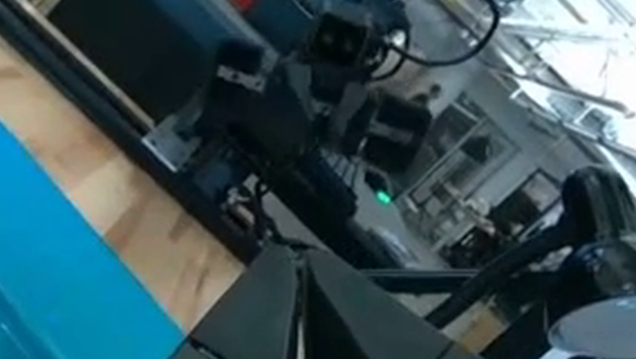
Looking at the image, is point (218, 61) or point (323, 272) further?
point (218, 61)

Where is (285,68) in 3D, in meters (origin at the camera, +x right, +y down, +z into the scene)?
(-0.029, -0.093, 0.606)

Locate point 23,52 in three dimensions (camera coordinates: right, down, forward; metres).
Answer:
(-0.242, -0.104, 0.568)

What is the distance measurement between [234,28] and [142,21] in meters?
0.109

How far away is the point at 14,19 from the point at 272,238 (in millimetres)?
298

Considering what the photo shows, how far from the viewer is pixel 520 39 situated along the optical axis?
3487 mm

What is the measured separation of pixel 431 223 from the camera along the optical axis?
10.386 ft

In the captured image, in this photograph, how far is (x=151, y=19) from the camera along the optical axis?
794 millimetres

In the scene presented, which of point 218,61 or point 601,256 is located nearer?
point 601,256

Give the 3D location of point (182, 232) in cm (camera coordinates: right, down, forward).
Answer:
(-10.7, 4.1, 56.2)

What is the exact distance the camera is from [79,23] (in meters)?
0.792

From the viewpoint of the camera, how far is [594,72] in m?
3.505

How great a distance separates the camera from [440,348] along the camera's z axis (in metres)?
0.075

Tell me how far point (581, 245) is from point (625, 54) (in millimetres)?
3255

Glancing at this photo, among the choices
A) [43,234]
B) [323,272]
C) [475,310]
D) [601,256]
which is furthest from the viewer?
[475,310]

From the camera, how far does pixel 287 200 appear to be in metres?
0.763

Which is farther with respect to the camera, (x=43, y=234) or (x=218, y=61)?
(x=218, y=61)

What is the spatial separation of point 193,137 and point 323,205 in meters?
0.175

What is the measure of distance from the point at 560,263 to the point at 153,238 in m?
0.281

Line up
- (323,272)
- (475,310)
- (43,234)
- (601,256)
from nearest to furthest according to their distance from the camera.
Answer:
(323,272) → (43,234) → (601,256) → (475,310)

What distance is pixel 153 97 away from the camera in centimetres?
77.7

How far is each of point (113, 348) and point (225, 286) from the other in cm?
26.6

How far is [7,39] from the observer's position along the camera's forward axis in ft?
1.848
